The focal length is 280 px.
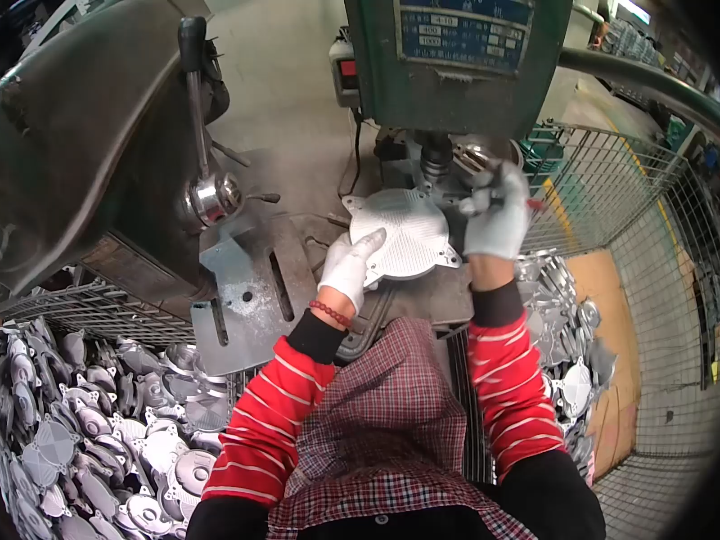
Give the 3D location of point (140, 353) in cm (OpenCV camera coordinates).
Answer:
(-69.5, 27.5, 64.8)

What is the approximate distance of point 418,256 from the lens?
36.9 centimetres

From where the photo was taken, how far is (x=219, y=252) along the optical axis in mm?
506

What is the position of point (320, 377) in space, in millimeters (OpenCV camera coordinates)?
(-45, 129, 312)

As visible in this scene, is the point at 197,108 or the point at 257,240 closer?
the point at 197,108

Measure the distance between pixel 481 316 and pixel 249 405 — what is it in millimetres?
318

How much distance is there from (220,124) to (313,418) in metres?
1.31

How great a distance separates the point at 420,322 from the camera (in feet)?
2.16

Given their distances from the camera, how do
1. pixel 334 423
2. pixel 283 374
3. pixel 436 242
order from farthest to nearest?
pixel 334 423 > pixel 436 242 > pixel 283 374

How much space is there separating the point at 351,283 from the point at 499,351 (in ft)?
0.67

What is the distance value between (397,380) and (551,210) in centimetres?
69.5

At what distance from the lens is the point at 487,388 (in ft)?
1.08

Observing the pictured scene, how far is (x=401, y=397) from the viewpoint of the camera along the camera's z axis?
516mm

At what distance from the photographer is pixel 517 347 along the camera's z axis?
297 millimetres

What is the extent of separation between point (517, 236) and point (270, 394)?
13.48 inches

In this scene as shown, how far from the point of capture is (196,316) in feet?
1.49

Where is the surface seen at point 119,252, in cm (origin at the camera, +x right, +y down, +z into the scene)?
(-22.5, -1.5, 18.8)

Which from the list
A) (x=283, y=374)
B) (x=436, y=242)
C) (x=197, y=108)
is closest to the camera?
(x=197, y=108)

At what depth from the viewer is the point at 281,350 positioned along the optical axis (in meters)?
0.32

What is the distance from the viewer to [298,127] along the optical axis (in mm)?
1165

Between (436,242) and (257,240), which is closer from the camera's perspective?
(436,242)

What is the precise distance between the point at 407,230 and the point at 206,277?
11.72 inches

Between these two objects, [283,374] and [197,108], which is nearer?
[197,108]
